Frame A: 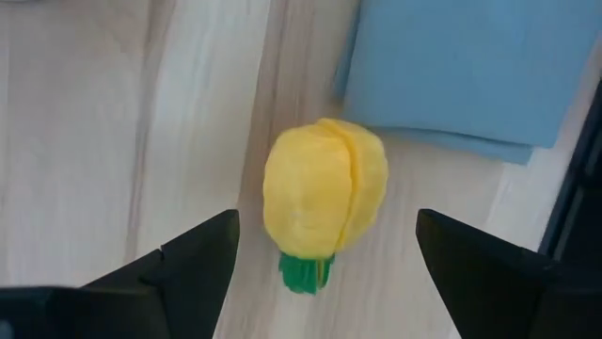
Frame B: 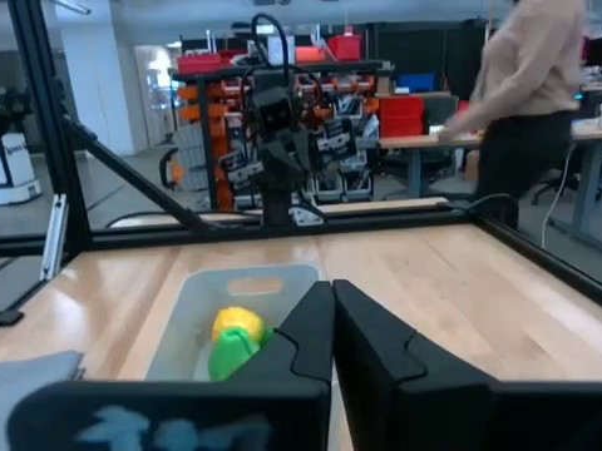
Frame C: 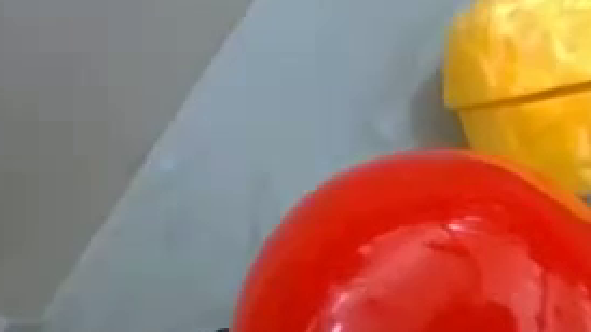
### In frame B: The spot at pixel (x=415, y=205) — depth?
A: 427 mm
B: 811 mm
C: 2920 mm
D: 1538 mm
B

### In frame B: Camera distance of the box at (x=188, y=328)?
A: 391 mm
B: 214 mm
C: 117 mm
A

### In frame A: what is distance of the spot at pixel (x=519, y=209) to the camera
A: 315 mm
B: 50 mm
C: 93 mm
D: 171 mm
D

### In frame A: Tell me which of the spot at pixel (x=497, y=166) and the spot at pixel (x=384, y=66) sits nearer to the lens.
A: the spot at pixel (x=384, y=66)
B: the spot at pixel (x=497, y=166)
A

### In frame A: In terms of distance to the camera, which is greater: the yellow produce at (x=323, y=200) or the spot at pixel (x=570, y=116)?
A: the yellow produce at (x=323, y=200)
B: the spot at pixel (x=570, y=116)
B

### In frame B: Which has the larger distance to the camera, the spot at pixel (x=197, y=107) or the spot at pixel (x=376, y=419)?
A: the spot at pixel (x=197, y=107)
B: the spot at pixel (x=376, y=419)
A

